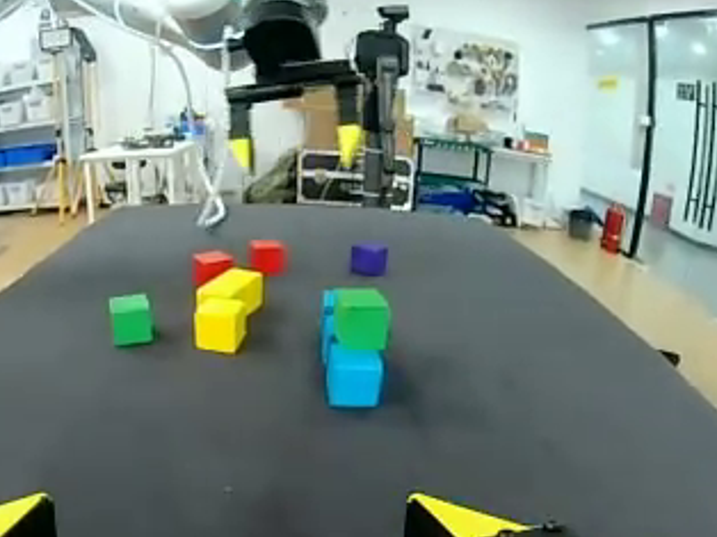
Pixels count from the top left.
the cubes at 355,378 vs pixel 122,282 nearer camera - the cubes at 355,378
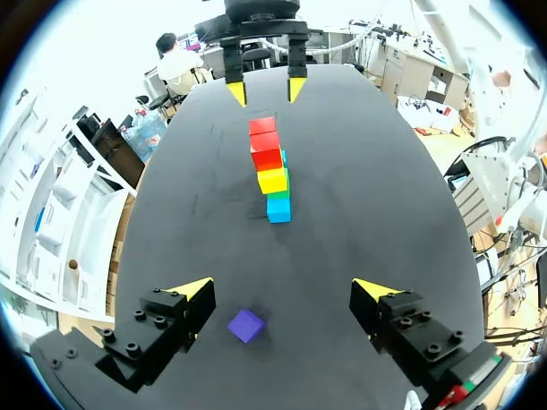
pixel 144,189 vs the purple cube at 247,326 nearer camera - the purple cube at 247,326
